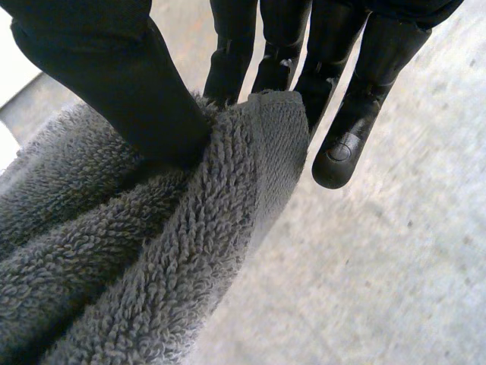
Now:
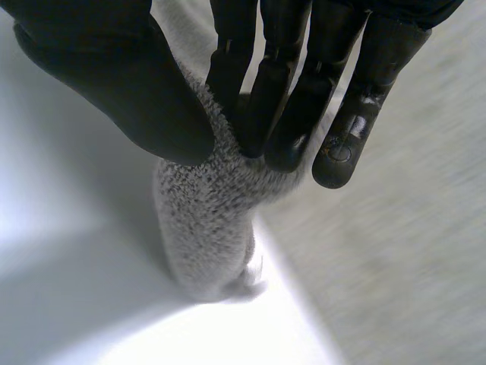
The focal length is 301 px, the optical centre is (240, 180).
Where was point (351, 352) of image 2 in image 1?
out of view
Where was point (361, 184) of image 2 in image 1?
[240, 299]
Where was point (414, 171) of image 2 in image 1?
[280, 282]
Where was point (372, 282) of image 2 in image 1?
out of view
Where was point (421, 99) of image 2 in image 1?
[275, 221]
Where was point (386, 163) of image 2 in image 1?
[257, 278]
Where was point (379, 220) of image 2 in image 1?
[259, 331]
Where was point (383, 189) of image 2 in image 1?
[259, 301]
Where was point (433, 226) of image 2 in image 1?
[303, 330]
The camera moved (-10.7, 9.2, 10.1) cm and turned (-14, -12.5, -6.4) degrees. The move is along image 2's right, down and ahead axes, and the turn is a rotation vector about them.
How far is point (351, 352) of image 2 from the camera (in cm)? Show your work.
In image 1: out of view, so can't triangulate
Estimated depth ~ 57.9 cm
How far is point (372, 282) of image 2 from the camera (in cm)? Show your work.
In image 1: out of view, so can't triangulate
Estimated depth ~ 56.4 cm
